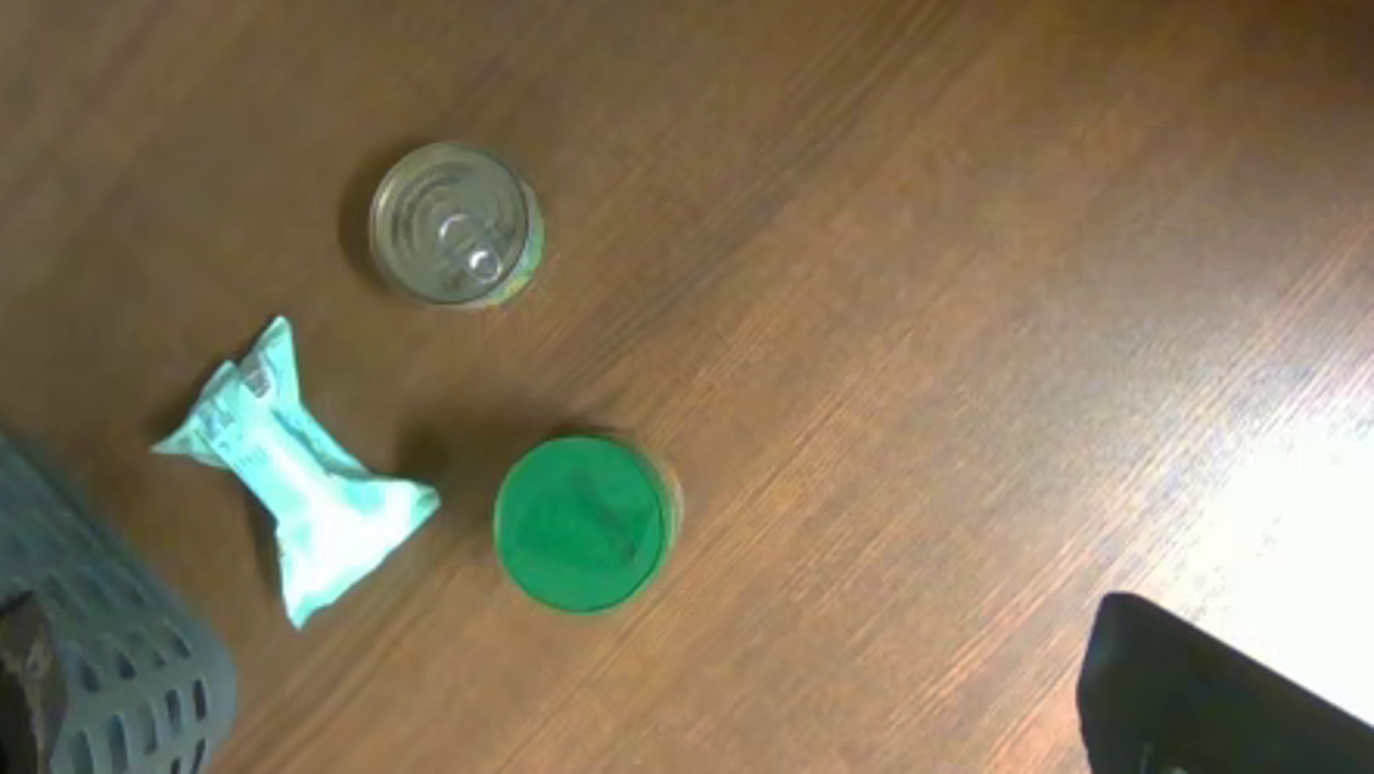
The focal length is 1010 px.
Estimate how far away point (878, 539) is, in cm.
43.8
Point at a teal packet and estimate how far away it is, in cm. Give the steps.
Location: (346, 511)
Edges: (210, 379), (372, 568)
Size in pixels = sqrt((372 - 210)^2 + (568 - 379)^2) = 249 px
Actual size ≈ 11.7 cm
Depth = focal length * actual size / size in pixels = 1010 * 11.7 / 249 = 47.5 cm
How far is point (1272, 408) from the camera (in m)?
0.417
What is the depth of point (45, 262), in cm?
52.5
